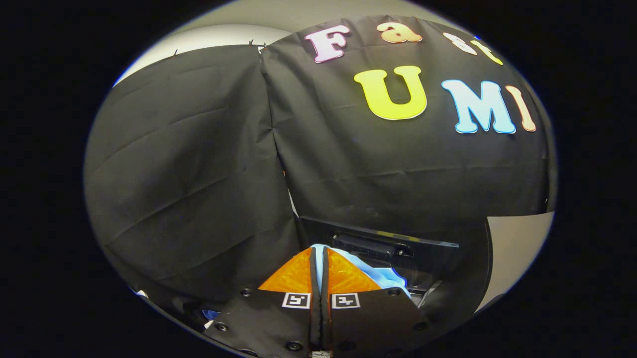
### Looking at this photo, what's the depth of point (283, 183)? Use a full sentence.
Looking through the camera, point (283, 183) is about 0.822 meters away.

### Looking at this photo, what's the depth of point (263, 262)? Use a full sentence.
Looking through the camera, point (263, 262) is about 0.743 meters away.

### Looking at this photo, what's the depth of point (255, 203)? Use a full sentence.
Looking through the camera, point (255, 203) is about 0.732 meters away.

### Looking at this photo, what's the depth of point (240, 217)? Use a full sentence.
Looking through the camera, point (240, 217) is about 0.685 meters away.

